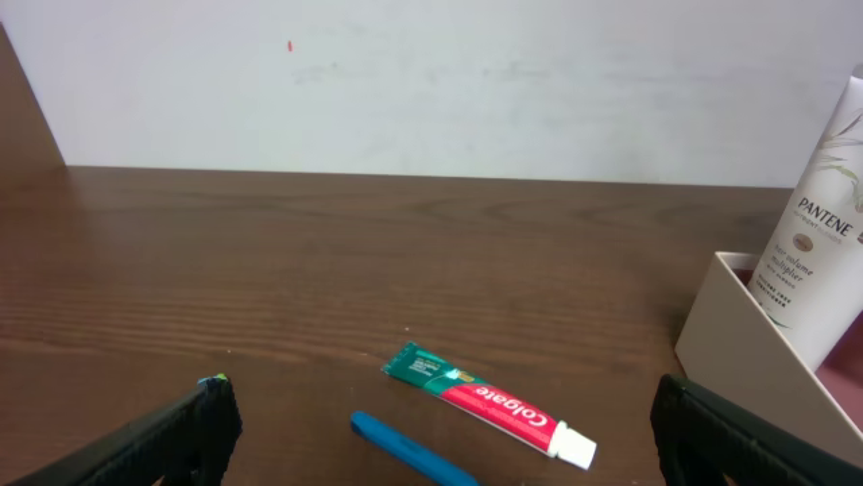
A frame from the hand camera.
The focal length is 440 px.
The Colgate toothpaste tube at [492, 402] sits 0.195 m from the gripper's fingertips.
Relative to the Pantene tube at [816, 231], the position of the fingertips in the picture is lower.
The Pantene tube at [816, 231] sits 0.235 m from the gripper's fingertips.
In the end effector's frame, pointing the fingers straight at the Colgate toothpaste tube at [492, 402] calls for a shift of 0.036 m to the right and 0.138 m down.
